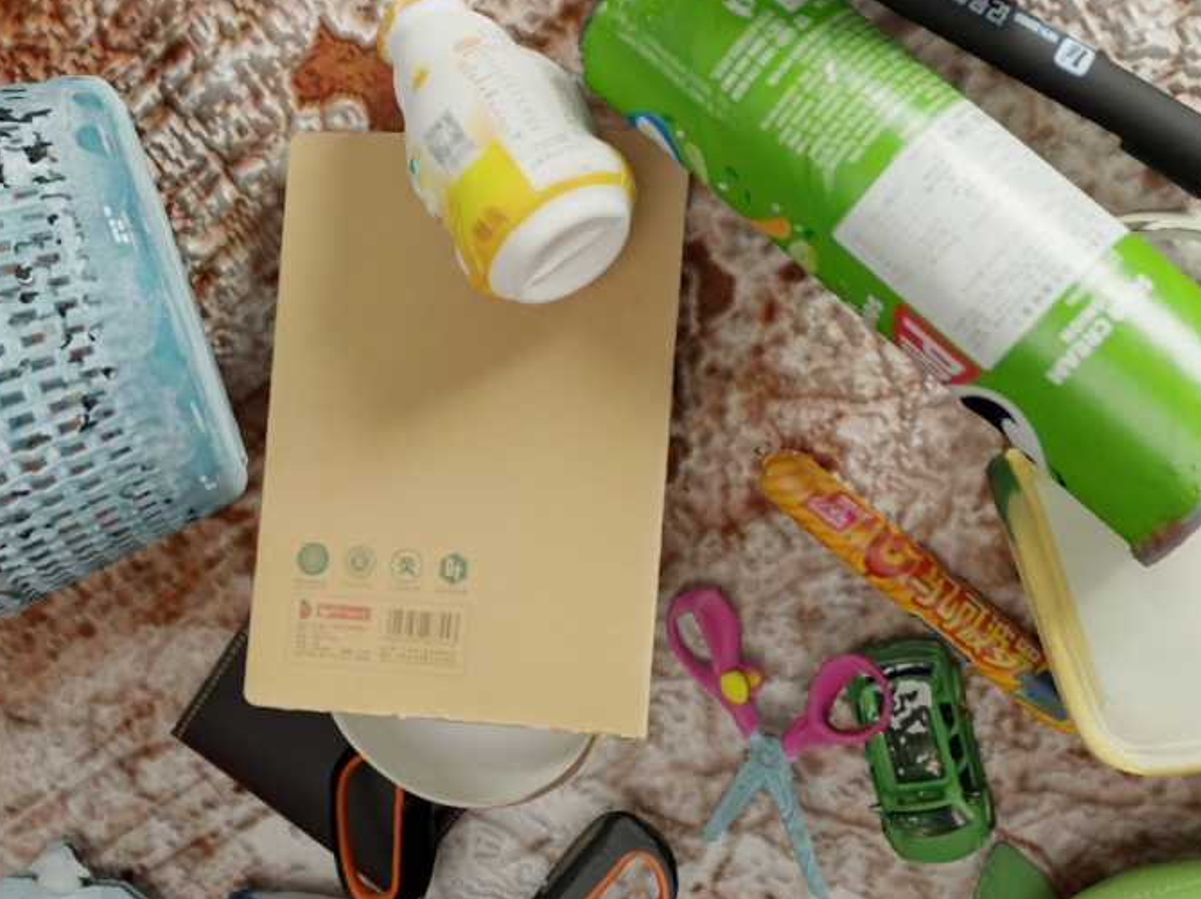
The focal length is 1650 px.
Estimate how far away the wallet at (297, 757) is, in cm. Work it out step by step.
Endpoints: (183, 710), (391, 868)
True size ≈ 11.0 cm
Size in pixels = √((391 - 183)² + (868 - 710)²) = 261 px
Depth = focal length × true size / size in pixels = 1650 × 11.0 / 261 = 69.5 cm
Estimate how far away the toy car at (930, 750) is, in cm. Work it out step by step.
Endpoints: (892, 639), (947, 862)
True size ≈ 8.6 cm
Size in pixels = √((947 - 892)² + (862 - 639)²) = 230 px
Depth = focal length × true size / size in pixels = 1650 × 8.6 / 230 = 61.7 cm
